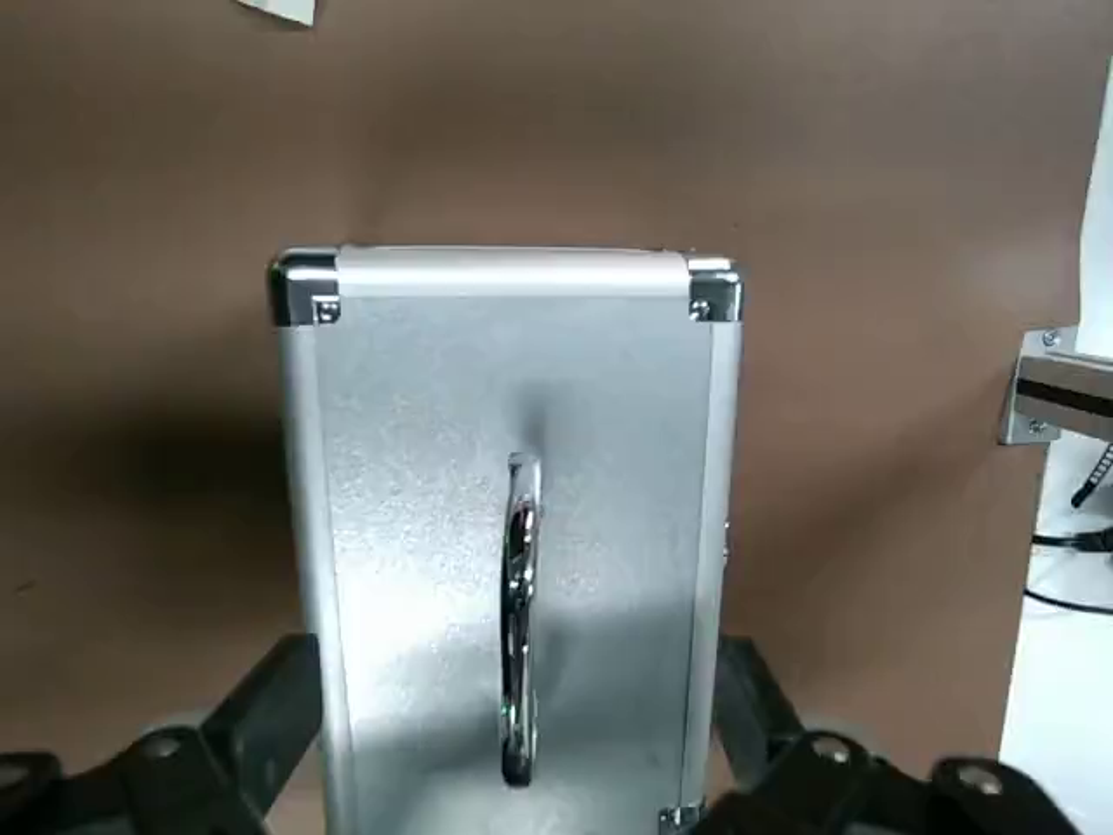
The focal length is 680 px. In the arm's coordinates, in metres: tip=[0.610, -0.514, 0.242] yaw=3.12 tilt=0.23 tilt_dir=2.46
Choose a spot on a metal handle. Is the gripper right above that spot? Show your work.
Metal handle: pixel (524, 505)
Spot straight below the gripper: (499, 524)
Gap right in the picture ~ 0.009 m
Gap up in the picture ~ 0.006 m
Picture right, in the arm's axes = (cos(yaw), sin(yaw)) = (cos(3.12), sin(3.12)) = (-1.000, 0.022)
Picture up, in the arm's axes = (-sin(yaw), cos(yaw)) = (-0.022, -1.000)
Move = gap right * picture right + gap up * picture up = 0.009 * (-1.000, 0.022) + 0.006 * (-0.022, -1.000) = (-0.009, -0.006) m
Goal = tip + move = (0.610, -0.514) + (-0.009, -0.006) = (0.601, -0.520) m
Distance to move = sqrt((-0.009)**2 + (-0.006)**2) = 0.011 m
Lined up (within 0.02 m)? 0.011 < 0.02, so yes
